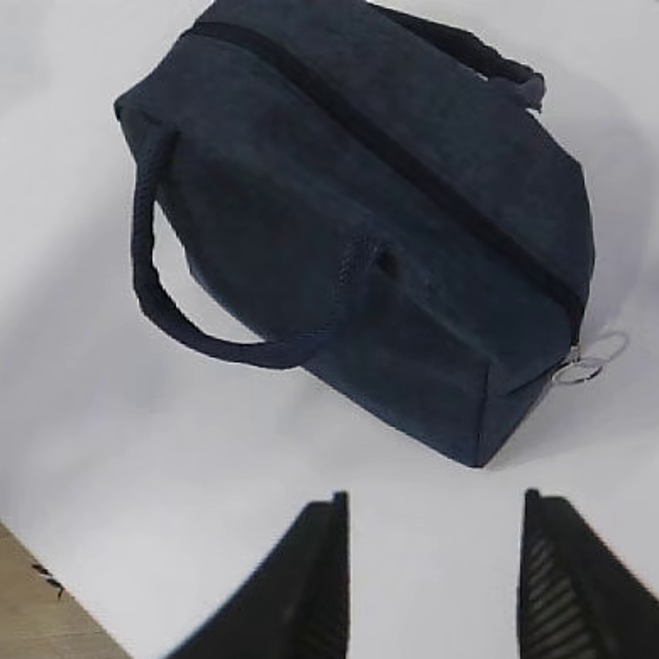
lateral correction for the zipper: left
fingertips to the zipper along approach axis: 30 centimeters
fingers-to-zipper vertical offset, tool frame: up 5 centimeters
